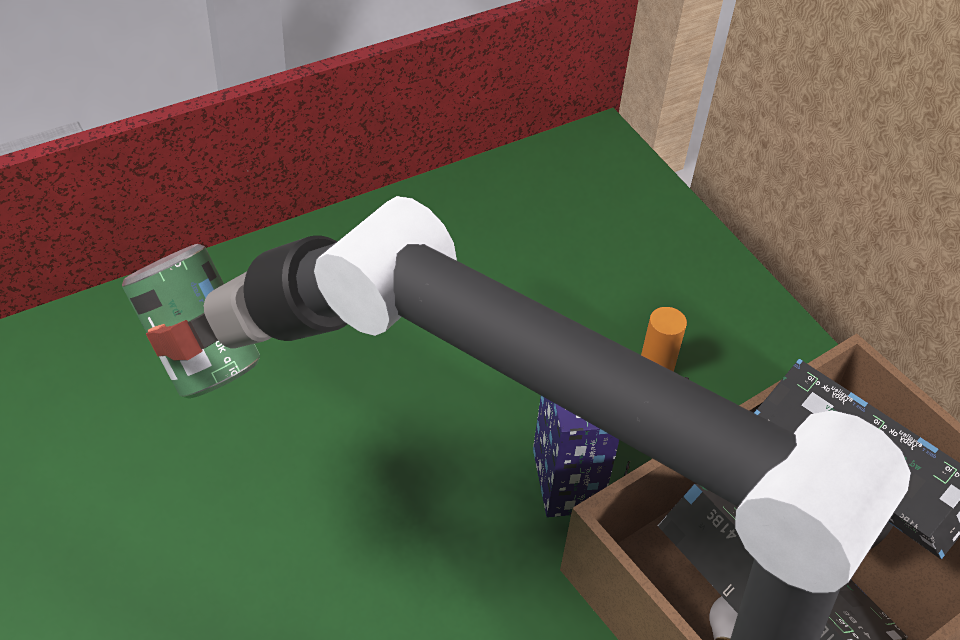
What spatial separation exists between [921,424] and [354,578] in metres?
0.620

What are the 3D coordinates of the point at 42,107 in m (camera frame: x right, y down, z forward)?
(-0.932, -0.453, 2.666)

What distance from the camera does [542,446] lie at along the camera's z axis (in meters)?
1.331

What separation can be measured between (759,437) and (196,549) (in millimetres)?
781

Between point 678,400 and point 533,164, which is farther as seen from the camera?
point 533,164

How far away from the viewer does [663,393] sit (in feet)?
2.304

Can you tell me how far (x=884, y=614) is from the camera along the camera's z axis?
1233mm

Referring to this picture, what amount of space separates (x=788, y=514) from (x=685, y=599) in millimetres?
675

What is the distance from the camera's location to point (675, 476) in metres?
1.292

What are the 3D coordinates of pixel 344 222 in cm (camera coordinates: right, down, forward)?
(-17.4, -12.5, 161.1)

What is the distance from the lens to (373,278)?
804 millimetres

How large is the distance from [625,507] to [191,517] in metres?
0.454

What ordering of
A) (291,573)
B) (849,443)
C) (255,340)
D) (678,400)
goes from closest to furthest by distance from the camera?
1. (849,443)
2. (678,400)
3. (255,340)
4. (291,573)

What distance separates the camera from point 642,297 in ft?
5.095

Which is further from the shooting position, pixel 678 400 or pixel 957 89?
pixel 957 89

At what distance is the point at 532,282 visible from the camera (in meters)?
1.560

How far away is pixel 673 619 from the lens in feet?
3.726
